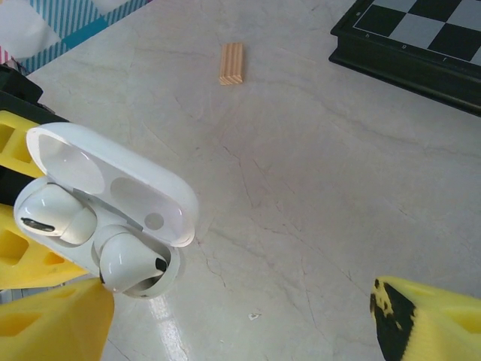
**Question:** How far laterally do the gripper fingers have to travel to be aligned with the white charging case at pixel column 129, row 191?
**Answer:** Left 1.3in.

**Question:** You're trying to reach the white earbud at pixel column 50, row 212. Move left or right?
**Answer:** Left.

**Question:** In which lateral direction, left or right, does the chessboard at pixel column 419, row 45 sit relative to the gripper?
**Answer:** Right.

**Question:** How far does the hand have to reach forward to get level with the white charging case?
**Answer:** 0.4in.

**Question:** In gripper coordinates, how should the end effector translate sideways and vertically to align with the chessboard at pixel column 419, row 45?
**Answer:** Right 7.2in, up 2.6in.

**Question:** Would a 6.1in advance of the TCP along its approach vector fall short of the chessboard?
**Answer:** Yes.

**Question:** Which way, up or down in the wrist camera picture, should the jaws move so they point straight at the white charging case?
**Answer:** Up.

